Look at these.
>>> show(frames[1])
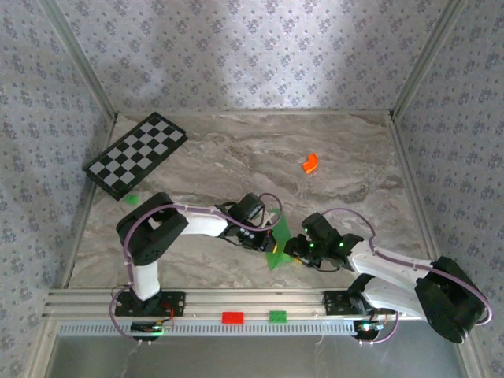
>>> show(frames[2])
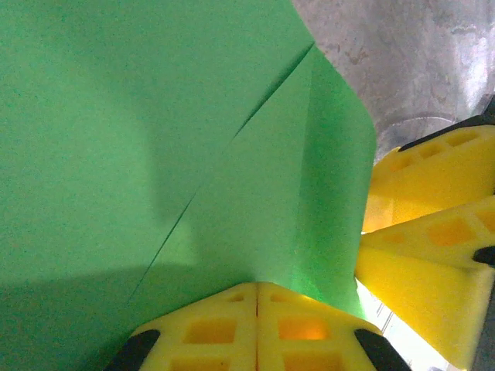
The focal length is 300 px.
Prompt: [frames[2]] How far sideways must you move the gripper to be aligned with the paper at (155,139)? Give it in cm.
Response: left: 2.1

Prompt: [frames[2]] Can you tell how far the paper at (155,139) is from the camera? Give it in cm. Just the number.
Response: 6.1

